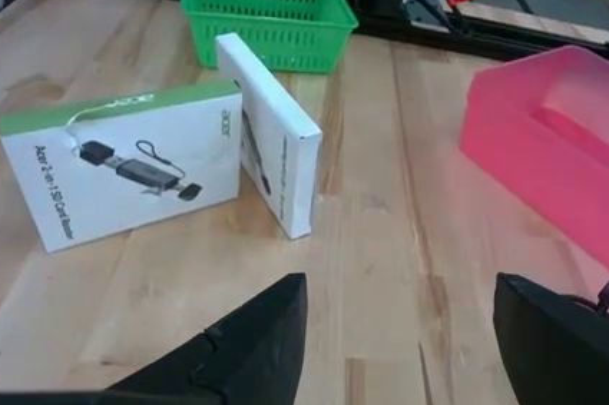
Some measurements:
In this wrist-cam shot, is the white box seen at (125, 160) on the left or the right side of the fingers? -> Hmm, left.
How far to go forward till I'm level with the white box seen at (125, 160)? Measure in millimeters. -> 144 mm along the approach axis.
